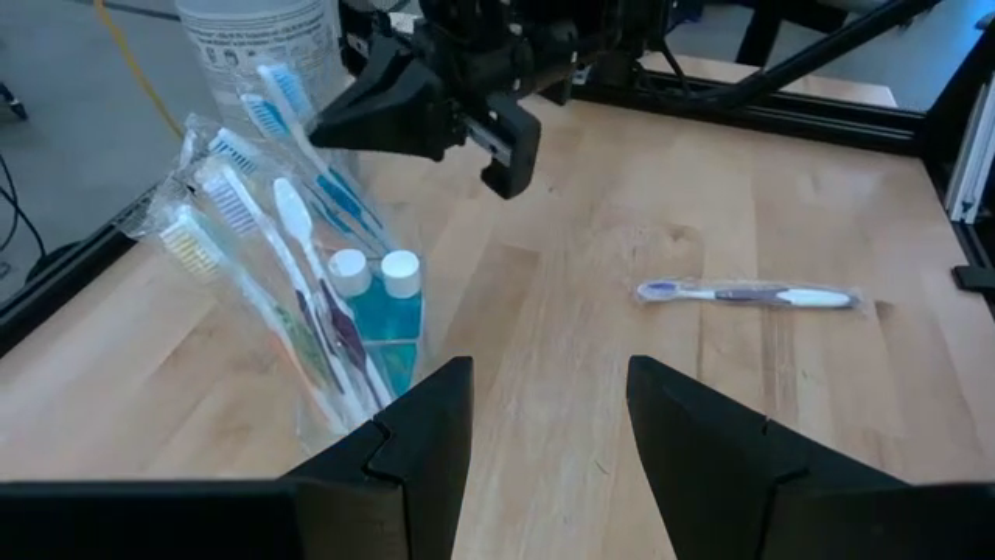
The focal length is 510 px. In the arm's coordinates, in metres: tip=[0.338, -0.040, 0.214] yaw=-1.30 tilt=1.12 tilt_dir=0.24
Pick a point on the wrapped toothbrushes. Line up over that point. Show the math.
Wrapped toothbrushes: at (288, 94)
Spot straight below the gripper: below the image
Offset right in the image ~ -0.134 m
Offset up in the image ~ 0.222 m
Image right, in the arm's axes = (cos(yaw), sin(yaw)) = (cos(-1.30), sin(-1.30)) = (0.267, -0.964)
Image up, in the arm's axes = (-sin(yaw), cos(yaw)) = (0.964, 0.267)
Move = offset right * image right + offset up * image up = -0.134 * (0.267, -0.964) + 0.222 * (0.964, 0.267) = (0.178, 0.188) m
Goal = tip + move = (0.338, -0.040) + (0.178, 0.188) = (0.516, 0.148) m
Length of the move = sqrt(0.178**2 + 0.188**2) = 0.259 m
Lined up to begin with (within 0.02 m)? 0.259 >= 0.02, so no
